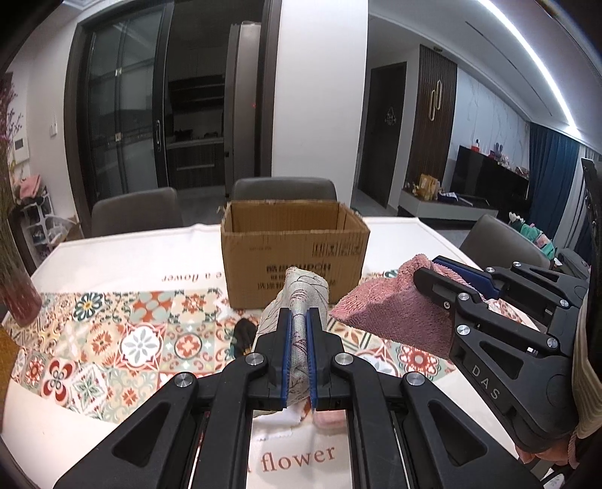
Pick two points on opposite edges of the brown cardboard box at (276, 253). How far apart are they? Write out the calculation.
Physical size ≈ 22.4 cm
Opposite edges: (223, 254), (365, 253)
Size in pixels = √((365 − 223)² + (254 − 253)²) = 142 px
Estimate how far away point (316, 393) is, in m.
0.064
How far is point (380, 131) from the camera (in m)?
2.876
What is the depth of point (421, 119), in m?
2.067
